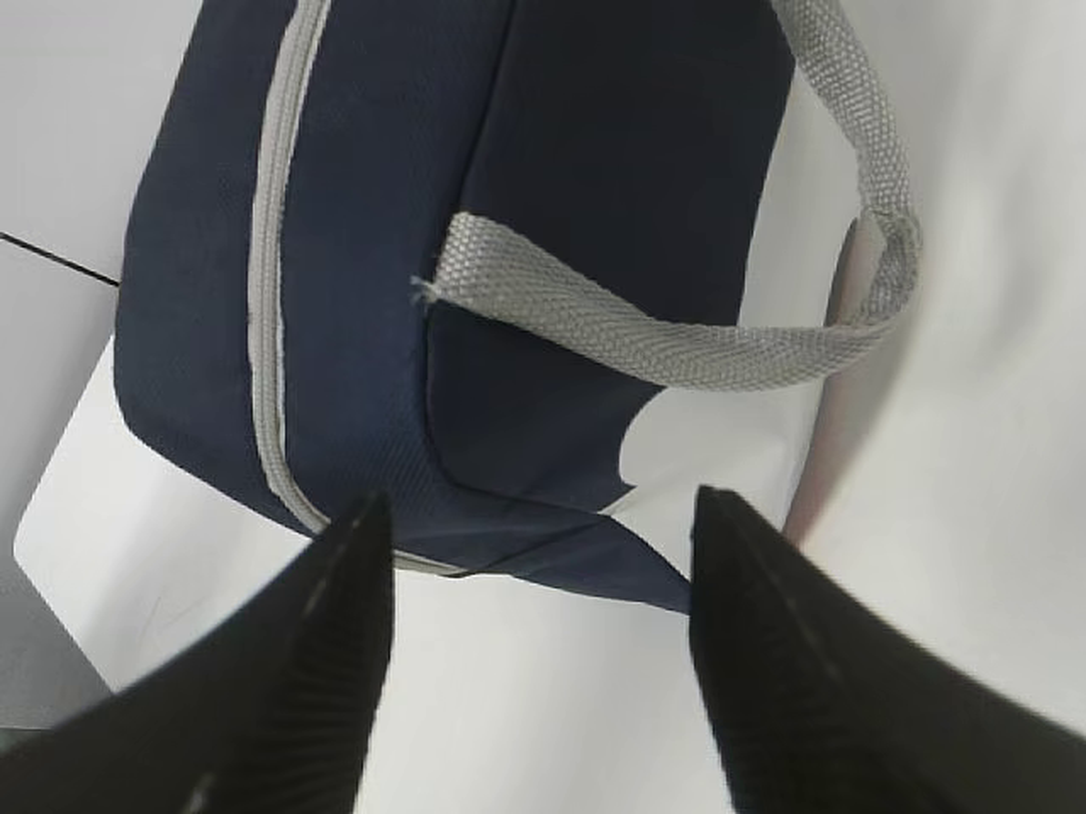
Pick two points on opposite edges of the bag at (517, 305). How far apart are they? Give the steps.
Physical span ≈ 19.5 cm
Endpoints: (119, 305), (903, 305)
Span in the image = 903 - 119 = 784 px
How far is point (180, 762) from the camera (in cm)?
6.2
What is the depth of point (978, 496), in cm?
28.2
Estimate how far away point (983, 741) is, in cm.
6.4
